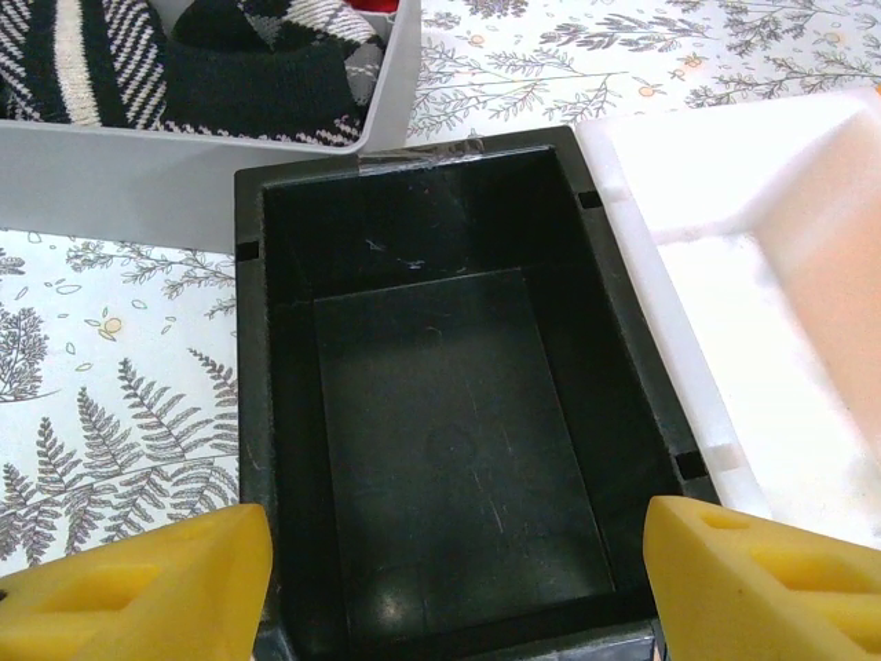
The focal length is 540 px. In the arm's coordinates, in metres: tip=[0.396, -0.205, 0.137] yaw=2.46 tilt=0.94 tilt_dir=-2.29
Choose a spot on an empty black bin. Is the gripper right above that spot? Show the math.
Empty black bin: at (441, 387)
Spot straight below the gripper: (439, 572)
Offset right in the picture ≈ 0.001 m
Offset up in the picture ≈ 0.072 m
Picture right, in the arm's axes = (cos(yaw), sin(yaw)) = (cos(2.46), sin(2.46)) = (-0.777, 0.630)
Picture up, in the arm's axes = (-sin(yaw), cos(yaw)) = (-0.630, -0.777)
Move = offset right * picture right + offset up * picture up = 0.001 * (-0.777, 0.630) + 0.072 * (-0.630, -0.777) = (-0.046, -0.055) m
New position = tip + move = (0.396, -0.205) + (-0.046, -0.055) = (0.350, -0.260) m
Distance to move = sqrt((-0.046)^2 + (-0.055)^2) = 0.072 m
Lined up (within 0.02 m)? 0.072 >= 0.02, so no
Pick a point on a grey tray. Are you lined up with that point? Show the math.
Grey tray: at (208, 171)
Spot straight below the gripper: (439, 572)
Offset right in the picture ≈ -0.088 m
Offset up in the picture ≈ 0.134 m
Picture right, in the arm's axes = (cos(yaw), sin(yaw)) = (cos(2.46), sin(2.46)) = (-0.777, 0.630)
Picture up, in the arm's axes = (-sin(yaw), cos(yaw)) = (-0.630, -0.777)
Move = offset right * picture right + offset up * picture up = -0.088 * (-0.777, 0.630) + 0.134 * (-0.630, -0.777) = (-0.016, -0.160) m
New position = tip + move = (0.396, -0.205) + (-0.016, -0.160) = (0.380, -0.365) m
Distance to move = sqrt((-0.016)^2 + (-0.160)^2) = 0.161 m
Lined up (within 0.02 m)? 0.161 >= 0.02, so no
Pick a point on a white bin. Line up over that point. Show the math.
White bin: at (771, 248)
Spot straight below the gripper: (439, 572)
Offset right in the picture ≈ 0.160 m
Offset up in the picture ≈ 0.140 m
Picture right, in the arm's axes = (cos(yaw), sin(yaw)) = (cos(2.46), sin(2.46)) = (-0.777, 0.630)
Picture up, in the arm's axes = (-sin(yaw), cos(yaw)) = (-0.630, -0.777)
Move = offset right * picture right + offset up * picture up = 0.160 * (-0.777, 0.630) + 0.140 * (-0.630, -0.777) = (-0.213, -0.008) m
New position = tip + move = (0.396, -0.205) + (-0.213, -0.008) = (0.183, -0.213) m
Distance to move = sqrt((-0.213)^2 + (-0.008)^2) = 0.213 m
Lined up before the move (within 0.02 m)? 0.213 >= 0.02, so no
